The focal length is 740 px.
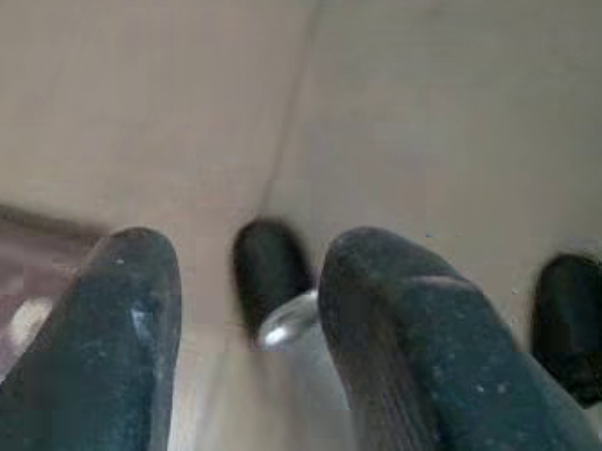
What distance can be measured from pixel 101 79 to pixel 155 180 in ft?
0.333

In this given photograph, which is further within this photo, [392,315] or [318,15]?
[318,15]

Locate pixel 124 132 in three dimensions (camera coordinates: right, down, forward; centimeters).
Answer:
(-15.5, -8.2, 62.9)

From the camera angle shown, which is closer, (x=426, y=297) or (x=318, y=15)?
(x=426, y=297)

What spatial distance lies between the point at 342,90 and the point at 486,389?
604 mm

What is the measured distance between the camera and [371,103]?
2.150ft

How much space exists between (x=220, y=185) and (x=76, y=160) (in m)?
0.128

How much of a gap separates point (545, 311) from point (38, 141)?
0.469m

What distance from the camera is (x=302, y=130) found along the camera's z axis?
2.128 ft

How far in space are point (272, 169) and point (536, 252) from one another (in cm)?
24.3

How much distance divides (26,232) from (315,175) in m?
0.258

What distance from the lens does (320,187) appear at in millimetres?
651

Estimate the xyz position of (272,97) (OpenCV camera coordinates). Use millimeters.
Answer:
(-26, -113, 645)

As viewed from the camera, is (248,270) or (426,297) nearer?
(426,297)

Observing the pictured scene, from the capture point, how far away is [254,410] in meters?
0.644

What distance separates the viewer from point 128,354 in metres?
0.068

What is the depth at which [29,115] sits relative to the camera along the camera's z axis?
618 mm

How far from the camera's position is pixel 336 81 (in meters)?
0.651

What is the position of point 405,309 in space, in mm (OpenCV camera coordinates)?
(10, 8, 73)

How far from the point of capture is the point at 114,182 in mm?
627

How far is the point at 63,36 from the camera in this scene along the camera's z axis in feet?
2.050
